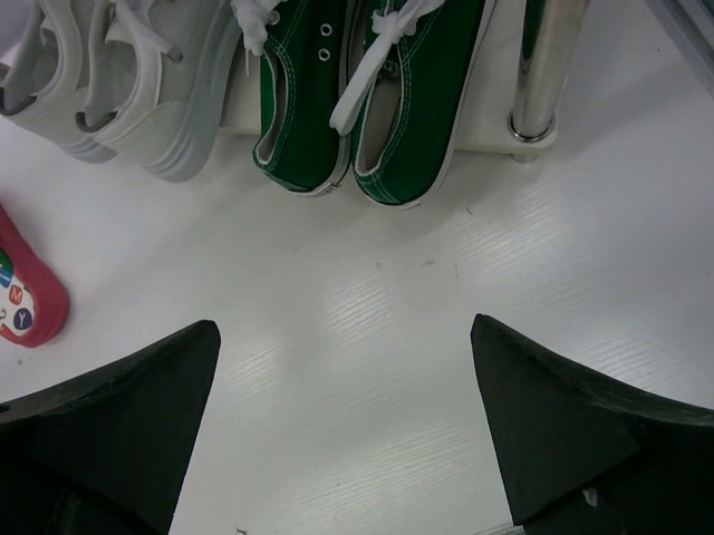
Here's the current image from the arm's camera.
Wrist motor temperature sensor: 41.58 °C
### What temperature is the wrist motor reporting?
The wrist motor is reporting 41.58 °C.

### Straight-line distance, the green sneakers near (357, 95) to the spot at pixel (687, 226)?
10.6 inches

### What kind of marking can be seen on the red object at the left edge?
It has letters in colored circles, including an M and a Y, on a white background.

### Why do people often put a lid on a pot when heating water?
A lid traps heat and steam, so the water boils faster.

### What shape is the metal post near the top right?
It is a long, straight cylinder.

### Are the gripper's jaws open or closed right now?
Open, with a wide gap

